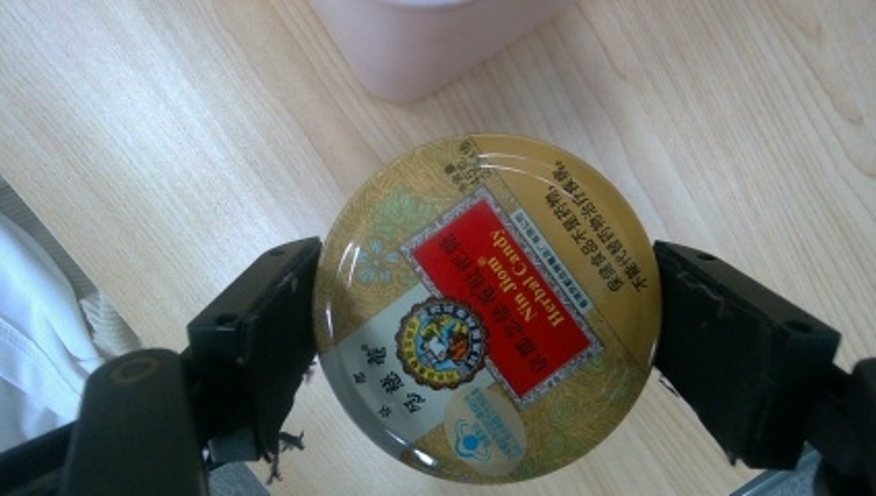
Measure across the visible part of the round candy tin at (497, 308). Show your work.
Physical size ~ 6.5 cm
Edges: (315, 308), (658, 308)
Apparent size = 658 - 315 = 343 px
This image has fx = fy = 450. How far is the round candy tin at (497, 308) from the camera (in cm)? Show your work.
Depth = focal length * physical size / apparent size = 450 * 6.5 / 343 = 8.5 cm
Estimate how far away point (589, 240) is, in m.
0.08
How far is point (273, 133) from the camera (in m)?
0.20
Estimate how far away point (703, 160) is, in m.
0.22
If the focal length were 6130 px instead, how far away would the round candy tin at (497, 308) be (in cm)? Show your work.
Depth = focal length * physical size / apparent size = 6130 * 6.5 / 343 = 116.2 cm
